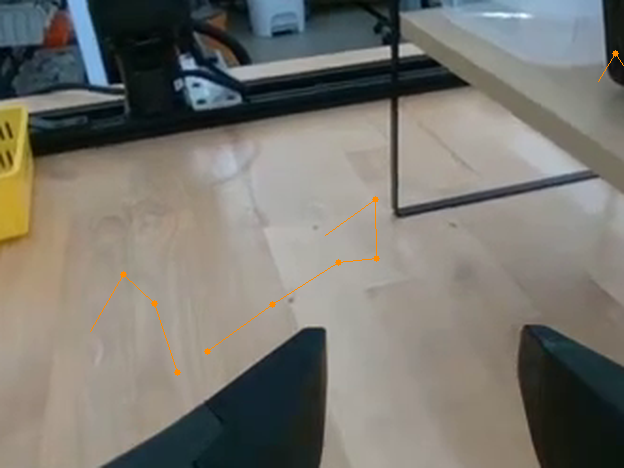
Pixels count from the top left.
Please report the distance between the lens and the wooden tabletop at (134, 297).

0.4 meters

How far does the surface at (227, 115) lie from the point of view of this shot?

0.6 meters

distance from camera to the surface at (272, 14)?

3.6 meters

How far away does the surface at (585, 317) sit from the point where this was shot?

0.3 meters

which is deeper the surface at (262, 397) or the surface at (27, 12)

The surface at (27, 12)

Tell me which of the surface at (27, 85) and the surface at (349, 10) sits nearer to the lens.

The surface at (27, 85)

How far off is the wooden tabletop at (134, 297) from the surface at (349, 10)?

3.9 meters

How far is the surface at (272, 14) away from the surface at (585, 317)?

3.5 meters

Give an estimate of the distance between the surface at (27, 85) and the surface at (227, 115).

2.3 meters

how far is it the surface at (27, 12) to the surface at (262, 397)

2.7 meters

